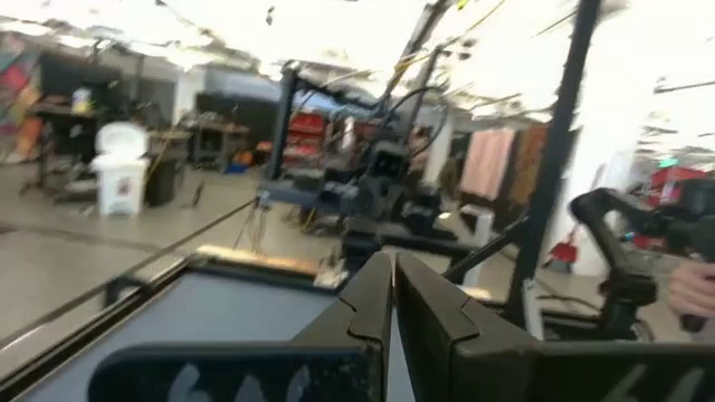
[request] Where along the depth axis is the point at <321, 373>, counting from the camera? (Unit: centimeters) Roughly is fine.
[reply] 4 centimeters
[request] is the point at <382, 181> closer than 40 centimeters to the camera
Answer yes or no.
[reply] no
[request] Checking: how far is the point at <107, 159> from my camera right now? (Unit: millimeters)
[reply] 3552 millimeters
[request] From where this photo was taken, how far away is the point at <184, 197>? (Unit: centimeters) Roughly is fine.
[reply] 461 centimeters
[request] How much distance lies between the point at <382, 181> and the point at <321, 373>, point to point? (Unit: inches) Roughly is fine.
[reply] 21 inches
